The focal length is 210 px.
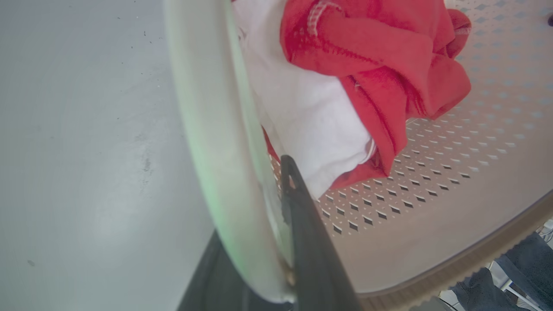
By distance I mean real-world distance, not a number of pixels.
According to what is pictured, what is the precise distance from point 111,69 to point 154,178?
0.149 metres

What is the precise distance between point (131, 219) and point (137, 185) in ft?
0.152

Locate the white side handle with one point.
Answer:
(215, 130)

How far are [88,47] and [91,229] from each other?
0.242 metres

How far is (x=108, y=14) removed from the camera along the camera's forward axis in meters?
0.241

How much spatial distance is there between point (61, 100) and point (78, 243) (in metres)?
0.198

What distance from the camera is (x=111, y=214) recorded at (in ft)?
0.938

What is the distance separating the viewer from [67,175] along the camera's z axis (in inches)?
11.49

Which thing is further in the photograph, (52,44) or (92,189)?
(92,189)

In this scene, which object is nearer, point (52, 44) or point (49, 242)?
point (52, 44)

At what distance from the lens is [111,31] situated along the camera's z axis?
0.249 m

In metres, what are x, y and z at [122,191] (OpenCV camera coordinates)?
(-0.214, 0.061, 0.291)

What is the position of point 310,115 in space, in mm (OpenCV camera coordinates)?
(29, -28, 180)

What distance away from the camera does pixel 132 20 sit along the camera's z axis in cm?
24.9

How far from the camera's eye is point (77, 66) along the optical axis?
25.2 cm

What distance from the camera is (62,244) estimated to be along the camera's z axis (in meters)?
0.285

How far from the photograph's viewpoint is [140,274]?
286 millimetres
